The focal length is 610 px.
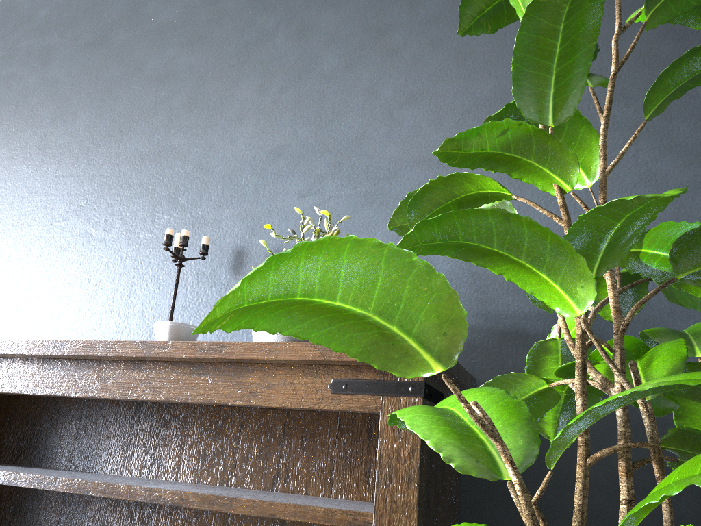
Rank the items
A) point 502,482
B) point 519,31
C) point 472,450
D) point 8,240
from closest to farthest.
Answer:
point 472,450
point 519,31
point 502,482
point 8,240

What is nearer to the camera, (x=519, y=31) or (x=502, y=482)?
(x=519, y=31)

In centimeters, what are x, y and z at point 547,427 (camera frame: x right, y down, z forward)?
(32, 25, 97)

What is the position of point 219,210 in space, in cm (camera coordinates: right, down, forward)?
(-45, -21, 207)

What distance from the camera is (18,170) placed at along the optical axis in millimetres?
2511

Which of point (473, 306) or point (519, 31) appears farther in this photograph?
point (473, 306)

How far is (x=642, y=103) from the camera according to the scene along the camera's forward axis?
1.67 meters

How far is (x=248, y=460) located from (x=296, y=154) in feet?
3.24

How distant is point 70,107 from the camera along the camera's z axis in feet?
8.27

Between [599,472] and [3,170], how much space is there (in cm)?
249

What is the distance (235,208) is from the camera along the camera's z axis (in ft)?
6.73

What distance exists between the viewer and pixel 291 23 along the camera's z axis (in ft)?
7.32

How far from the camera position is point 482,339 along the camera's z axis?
1.62 meters

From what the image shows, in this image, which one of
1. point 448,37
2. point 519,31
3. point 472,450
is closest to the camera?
point 472,450

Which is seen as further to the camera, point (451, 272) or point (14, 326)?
point (14, 326)

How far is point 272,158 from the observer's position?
6.77 feet

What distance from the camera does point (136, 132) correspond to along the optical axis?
2.34 metres

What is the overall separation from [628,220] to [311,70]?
1.61m

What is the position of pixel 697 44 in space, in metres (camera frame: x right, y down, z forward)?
(0.96, -0.63, 1.67)

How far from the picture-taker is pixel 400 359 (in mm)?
606

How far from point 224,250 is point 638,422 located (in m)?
1.31

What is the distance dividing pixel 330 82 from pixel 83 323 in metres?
1.20

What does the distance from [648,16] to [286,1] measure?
1587 millimetres
